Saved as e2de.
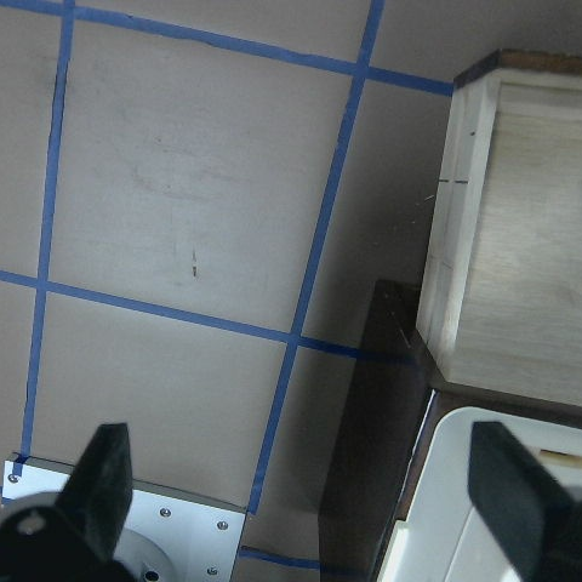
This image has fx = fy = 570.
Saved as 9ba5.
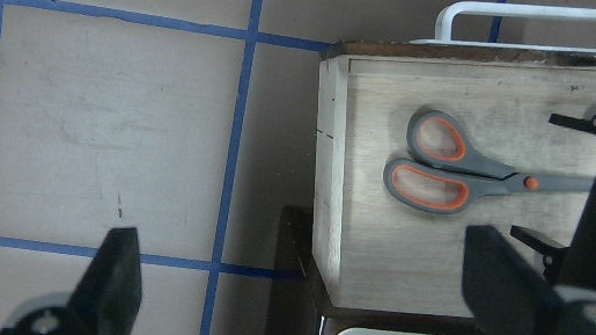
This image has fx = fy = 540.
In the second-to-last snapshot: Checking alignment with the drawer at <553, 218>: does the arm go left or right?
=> right
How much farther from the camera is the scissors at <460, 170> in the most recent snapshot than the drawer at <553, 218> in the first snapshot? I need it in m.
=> 0.070 m
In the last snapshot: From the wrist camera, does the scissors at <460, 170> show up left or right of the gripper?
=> right
